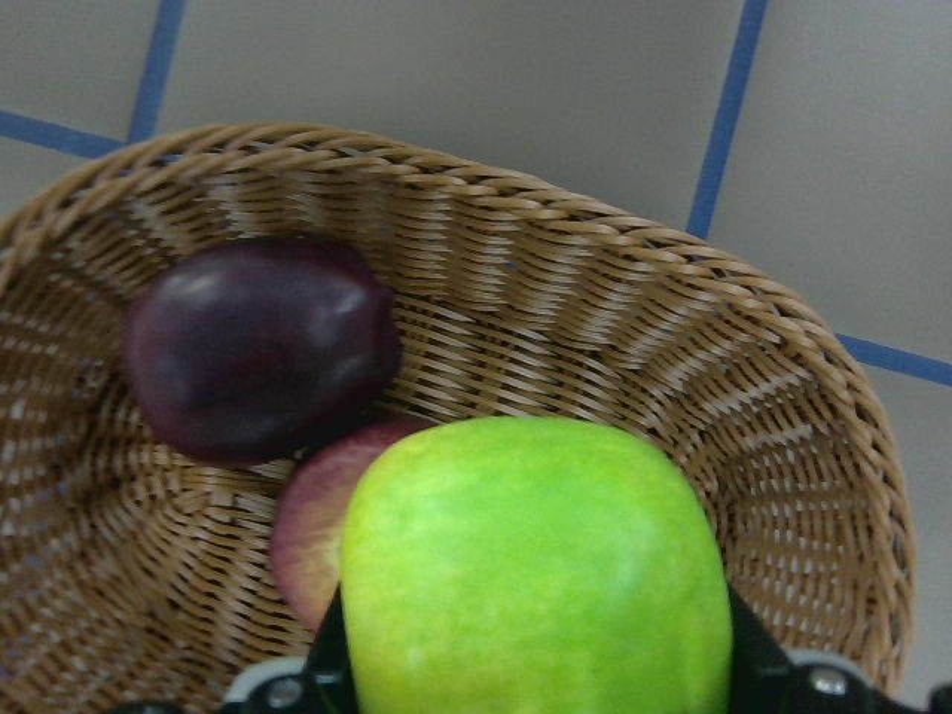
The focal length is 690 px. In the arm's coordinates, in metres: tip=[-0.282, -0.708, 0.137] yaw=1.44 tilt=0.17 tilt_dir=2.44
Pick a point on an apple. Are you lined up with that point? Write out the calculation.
Apple: pixel (530, 558)
Spot straight below the gripper: (529, 605)
Gap right in the picture ≈ -0.006 m
Gap up in the picture ≈ 0.022 m
Picture right, in the arm's axes = (cos(yaw), sin(yaw)) = (cos(1.44), sin(1.44)) = (0.130, 0.991)
Picture up, in the arm's axes = (-sin(yaw), cos(yaw)) = (-0.991, 0.130)
Move = gap right × picture right + gap up × picture up = -0.006 × (0.130, 0.991) + 0.022 × (-0.991, 0.130) = (-0.023, -0.003) m
Target = tip + move = (-0.282, -0.708) + (-0.023, -0.003) = (-0.305, -0.711) m
Distance to move = √((-0.023)² + (-0.003)²) = 0.023 m
Lined up (within 0.02 m)? 0.023 ≥ 0.02, so no
